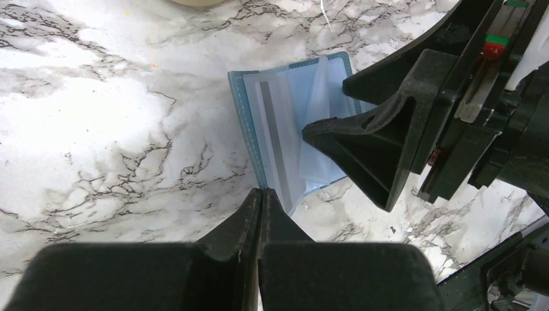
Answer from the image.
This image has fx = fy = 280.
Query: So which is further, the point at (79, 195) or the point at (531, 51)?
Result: point at (79, 195)
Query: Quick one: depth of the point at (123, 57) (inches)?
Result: 6.6
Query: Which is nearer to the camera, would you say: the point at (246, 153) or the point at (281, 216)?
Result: point at (281, 216)
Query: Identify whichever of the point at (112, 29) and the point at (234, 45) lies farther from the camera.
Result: point at (234, 45)
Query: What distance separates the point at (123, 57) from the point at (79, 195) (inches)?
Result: 3.4
